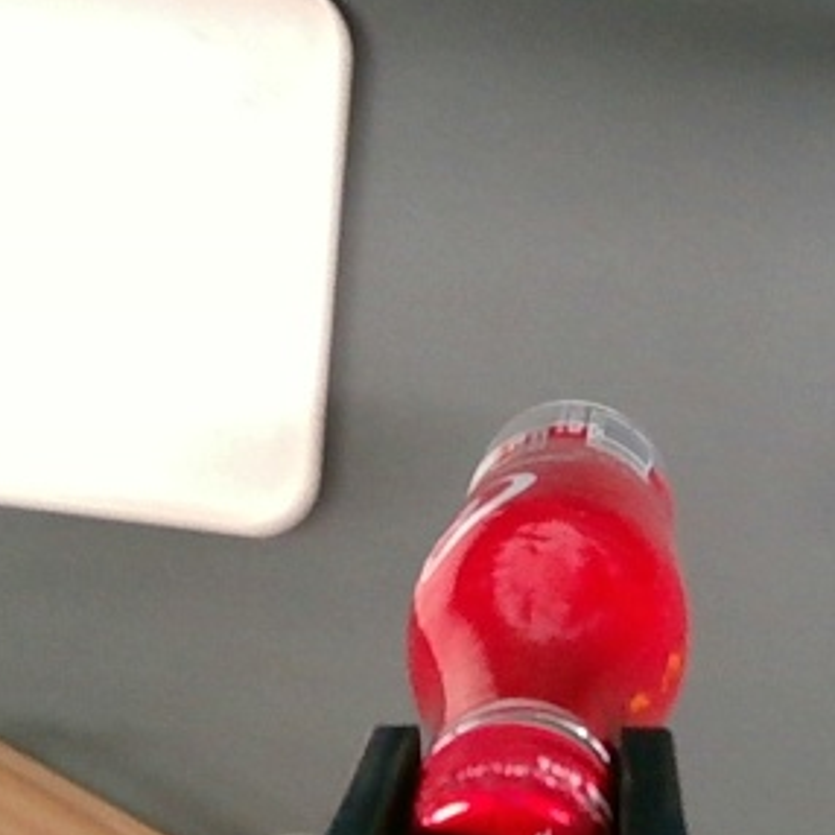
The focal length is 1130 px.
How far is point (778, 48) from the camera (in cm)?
51.8
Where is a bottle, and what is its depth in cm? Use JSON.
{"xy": [550, 617], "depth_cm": 17.0}
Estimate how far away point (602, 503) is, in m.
0.190
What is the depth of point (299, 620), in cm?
58.0
